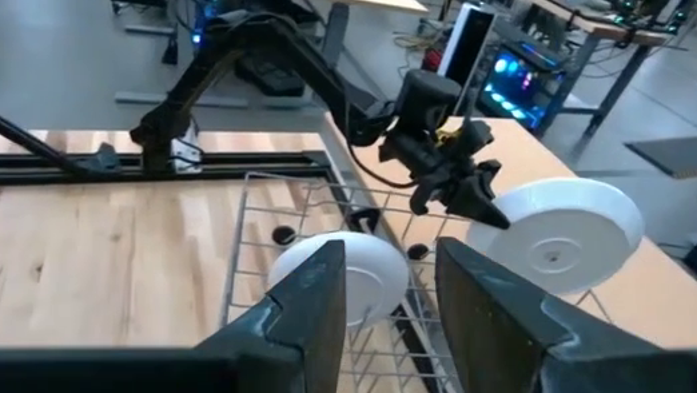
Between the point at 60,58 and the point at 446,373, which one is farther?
the point at 60,58

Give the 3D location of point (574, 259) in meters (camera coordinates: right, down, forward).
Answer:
(0.310, 0.087, 0.592)

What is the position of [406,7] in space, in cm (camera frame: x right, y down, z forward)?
(29.5, -96.2, 218.1)

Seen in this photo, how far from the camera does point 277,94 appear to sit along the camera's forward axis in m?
2.834

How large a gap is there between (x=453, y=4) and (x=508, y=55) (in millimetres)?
1541

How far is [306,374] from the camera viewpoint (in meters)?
0.066

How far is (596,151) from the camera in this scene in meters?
3.376

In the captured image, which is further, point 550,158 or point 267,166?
point 550,158

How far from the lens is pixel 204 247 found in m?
0.778

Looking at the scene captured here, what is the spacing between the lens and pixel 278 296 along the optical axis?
0.076 meters

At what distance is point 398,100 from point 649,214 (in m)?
2.940

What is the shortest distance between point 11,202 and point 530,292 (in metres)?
0.929

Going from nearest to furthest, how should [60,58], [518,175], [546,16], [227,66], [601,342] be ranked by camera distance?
[601,342] → [227,66] → [518,175] → [60,58] → [546,16]

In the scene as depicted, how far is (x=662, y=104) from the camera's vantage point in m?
4.697

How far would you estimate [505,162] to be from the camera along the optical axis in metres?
1.300

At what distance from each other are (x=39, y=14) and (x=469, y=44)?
2976 mm

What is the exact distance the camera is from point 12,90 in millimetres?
2242

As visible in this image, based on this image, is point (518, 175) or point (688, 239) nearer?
point (518, 175)

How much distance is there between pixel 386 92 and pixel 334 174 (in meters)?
2.360

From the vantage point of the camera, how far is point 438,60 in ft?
10.055

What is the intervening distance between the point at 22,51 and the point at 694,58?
24.086ft

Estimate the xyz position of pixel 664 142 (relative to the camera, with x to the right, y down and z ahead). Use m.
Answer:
(2.799, -0.480, 3.806)

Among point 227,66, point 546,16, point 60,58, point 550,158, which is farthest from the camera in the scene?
point 546,16
